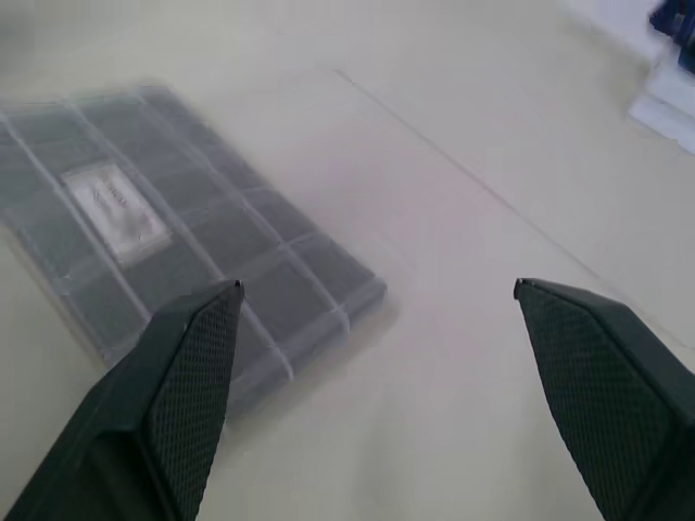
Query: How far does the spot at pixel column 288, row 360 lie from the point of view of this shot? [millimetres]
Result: Roughly 193 millimetres
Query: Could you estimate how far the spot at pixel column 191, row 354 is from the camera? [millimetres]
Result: Roughly 70 millimetres
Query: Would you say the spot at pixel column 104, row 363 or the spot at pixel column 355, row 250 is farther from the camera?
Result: The spot at pixel column 355, row 250
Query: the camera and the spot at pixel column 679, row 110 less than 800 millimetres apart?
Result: Yes
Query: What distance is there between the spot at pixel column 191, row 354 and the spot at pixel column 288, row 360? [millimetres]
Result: Roughly 127 millimetres
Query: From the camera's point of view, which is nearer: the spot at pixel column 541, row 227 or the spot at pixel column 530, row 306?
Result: The spot at pixel column 530, row 306
